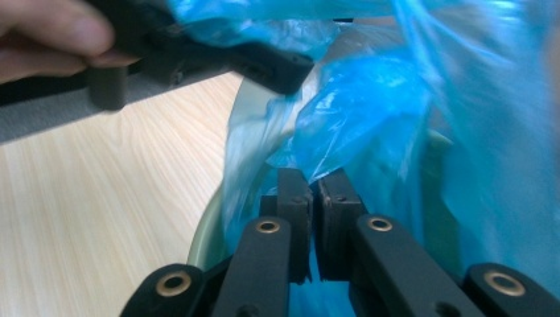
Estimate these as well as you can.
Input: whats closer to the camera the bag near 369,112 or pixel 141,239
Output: The bag near 369,112 is in front.
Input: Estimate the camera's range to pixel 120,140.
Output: I'd estimate 42.4 cm.
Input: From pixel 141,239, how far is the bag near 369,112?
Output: I get 32.1 cm.
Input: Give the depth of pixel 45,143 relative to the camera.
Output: About 40.8 cm.
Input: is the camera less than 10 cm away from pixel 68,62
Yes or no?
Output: no
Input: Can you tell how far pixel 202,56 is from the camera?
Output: It's about 12.8 cm away.
